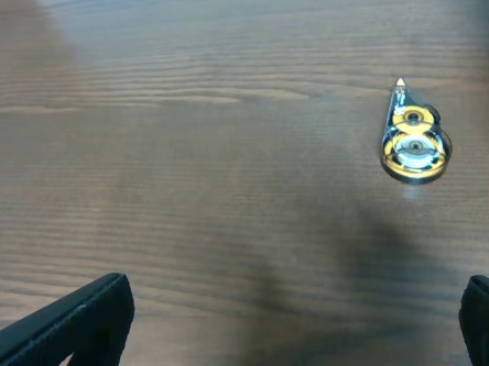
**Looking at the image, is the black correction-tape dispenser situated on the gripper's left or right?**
right

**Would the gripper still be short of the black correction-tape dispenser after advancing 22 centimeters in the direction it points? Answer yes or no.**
No.

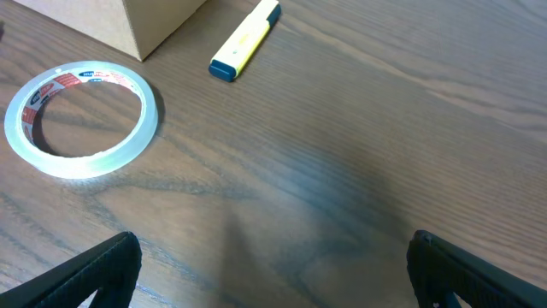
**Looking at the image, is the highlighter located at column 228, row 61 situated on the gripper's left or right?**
left

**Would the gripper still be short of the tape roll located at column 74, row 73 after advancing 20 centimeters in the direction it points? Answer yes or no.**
No.

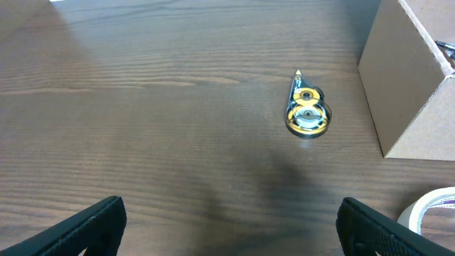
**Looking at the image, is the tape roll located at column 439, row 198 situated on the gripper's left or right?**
right

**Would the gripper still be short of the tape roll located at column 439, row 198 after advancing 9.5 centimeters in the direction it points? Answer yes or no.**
No.

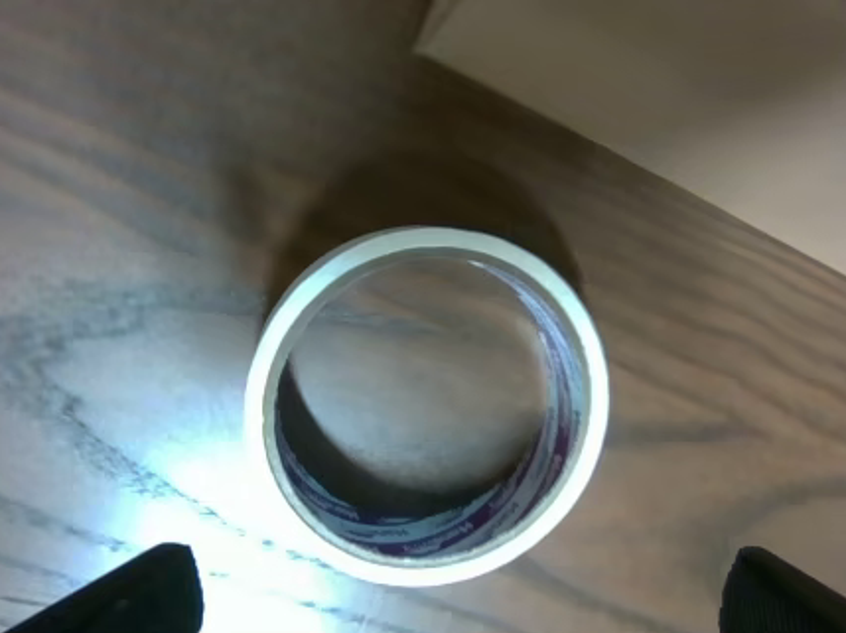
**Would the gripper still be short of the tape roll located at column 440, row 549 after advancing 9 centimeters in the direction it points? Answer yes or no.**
No.

